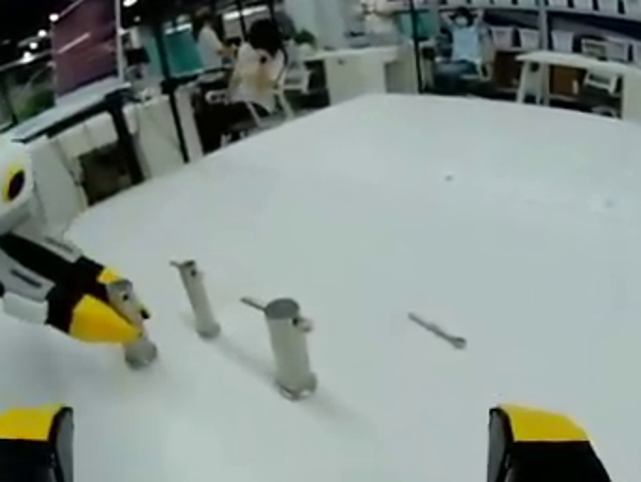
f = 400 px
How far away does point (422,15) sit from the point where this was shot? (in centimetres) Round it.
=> 377
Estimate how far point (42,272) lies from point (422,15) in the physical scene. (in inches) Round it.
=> 178
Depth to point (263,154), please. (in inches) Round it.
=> 28
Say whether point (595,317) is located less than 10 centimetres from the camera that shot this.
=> no
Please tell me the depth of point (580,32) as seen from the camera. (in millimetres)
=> 3591
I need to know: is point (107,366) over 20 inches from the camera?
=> no
